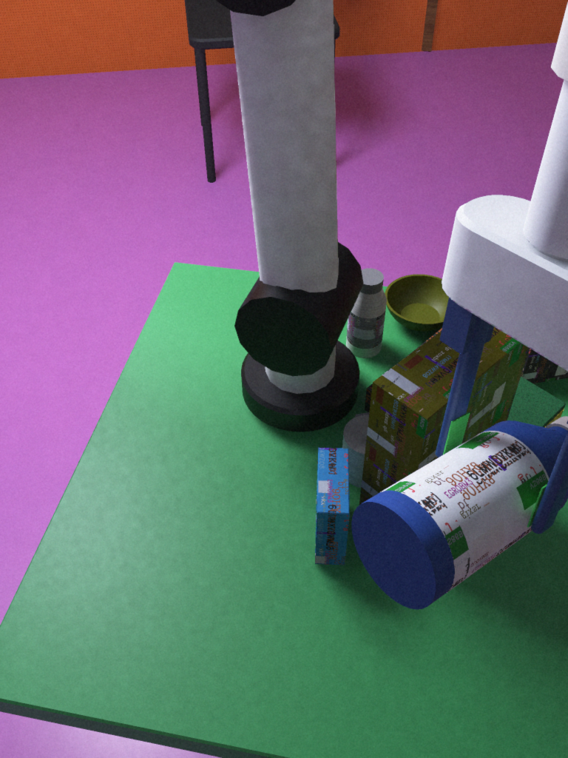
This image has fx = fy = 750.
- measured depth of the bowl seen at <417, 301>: 38 inches.
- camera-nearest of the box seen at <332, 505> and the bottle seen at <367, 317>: The box.
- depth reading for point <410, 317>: 37 inches.
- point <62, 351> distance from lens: 75 inches.
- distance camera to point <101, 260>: 86 inches.
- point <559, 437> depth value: 19 inches.
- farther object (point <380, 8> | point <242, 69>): Point <380, 8>.
